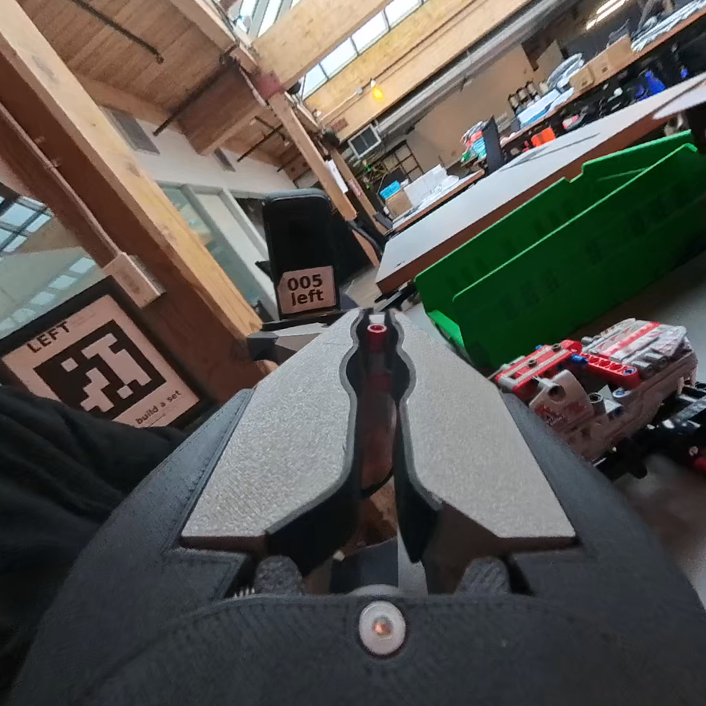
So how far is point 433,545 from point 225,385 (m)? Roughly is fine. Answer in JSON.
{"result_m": 1.05}

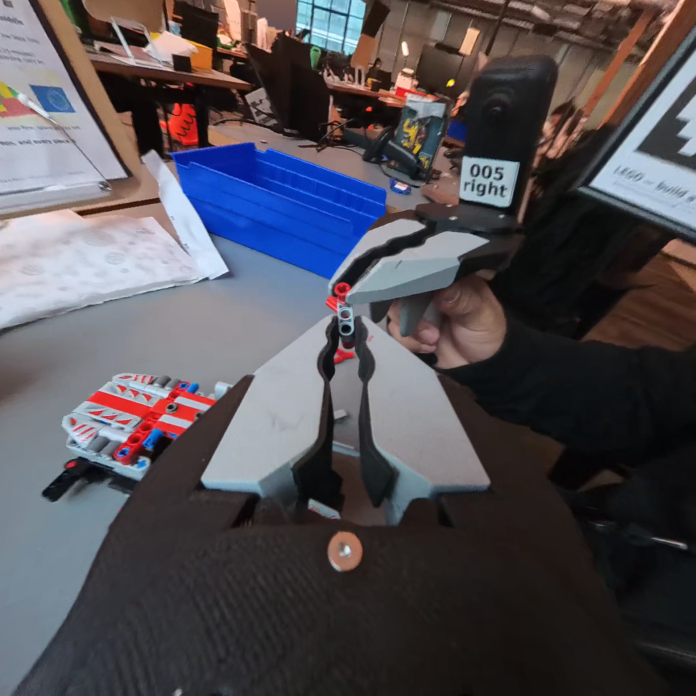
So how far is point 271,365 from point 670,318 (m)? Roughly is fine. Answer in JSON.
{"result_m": 3.86}

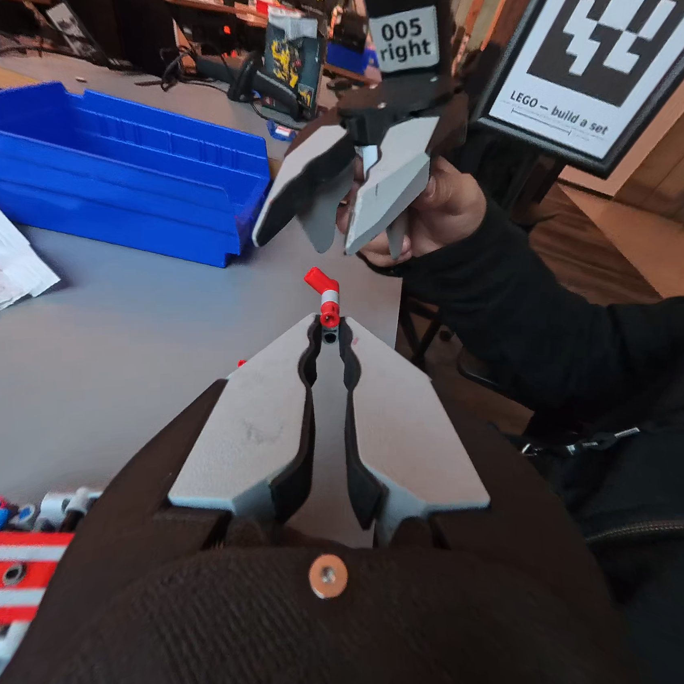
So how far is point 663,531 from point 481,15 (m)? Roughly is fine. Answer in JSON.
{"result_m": 6.89}

